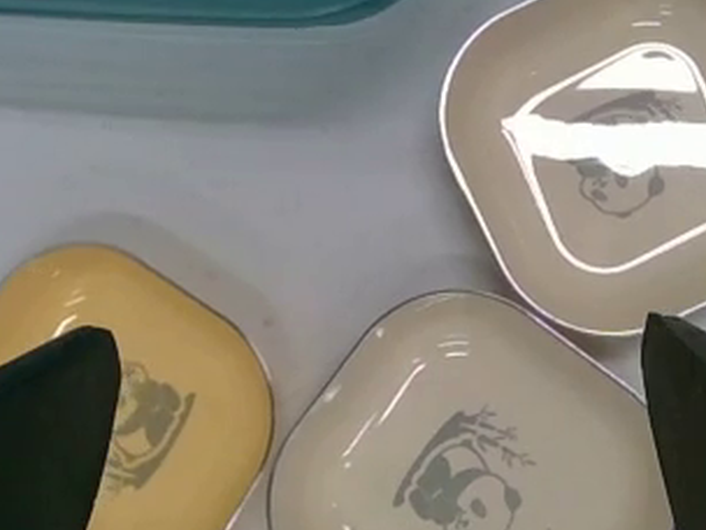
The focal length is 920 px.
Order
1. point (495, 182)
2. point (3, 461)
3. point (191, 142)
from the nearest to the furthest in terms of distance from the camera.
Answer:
point (3, 461), point (495, 182), point (191, 142)

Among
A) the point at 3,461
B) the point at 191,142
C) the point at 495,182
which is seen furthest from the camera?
the point at 191,142

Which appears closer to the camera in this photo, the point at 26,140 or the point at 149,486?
the point at 149,486

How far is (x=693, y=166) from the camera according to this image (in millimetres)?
385

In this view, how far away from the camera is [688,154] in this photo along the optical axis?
38.6 cm

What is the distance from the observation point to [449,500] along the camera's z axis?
39.3 cm

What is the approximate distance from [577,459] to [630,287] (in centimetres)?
7.6

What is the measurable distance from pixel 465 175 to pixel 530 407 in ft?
0.34

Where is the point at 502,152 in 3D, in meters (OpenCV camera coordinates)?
(0.067, -0.050, 0.402)

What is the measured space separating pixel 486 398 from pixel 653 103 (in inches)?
5.80

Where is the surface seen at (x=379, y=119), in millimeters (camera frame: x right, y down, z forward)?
(13, -66, 416)

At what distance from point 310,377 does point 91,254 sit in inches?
4.35

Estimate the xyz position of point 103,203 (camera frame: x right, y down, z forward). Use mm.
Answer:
(-117, -29, 439)

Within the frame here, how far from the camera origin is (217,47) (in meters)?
0.43

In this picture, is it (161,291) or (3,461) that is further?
(161,291)

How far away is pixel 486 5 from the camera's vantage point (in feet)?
1.35

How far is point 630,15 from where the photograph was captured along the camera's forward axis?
39.7cm

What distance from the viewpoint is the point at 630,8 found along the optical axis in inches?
15.61

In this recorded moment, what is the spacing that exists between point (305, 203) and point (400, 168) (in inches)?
1.81

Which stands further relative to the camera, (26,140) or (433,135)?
(26,140)

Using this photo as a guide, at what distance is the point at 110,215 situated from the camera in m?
0.44

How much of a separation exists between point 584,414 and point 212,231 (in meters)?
0.18

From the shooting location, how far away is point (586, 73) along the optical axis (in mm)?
398
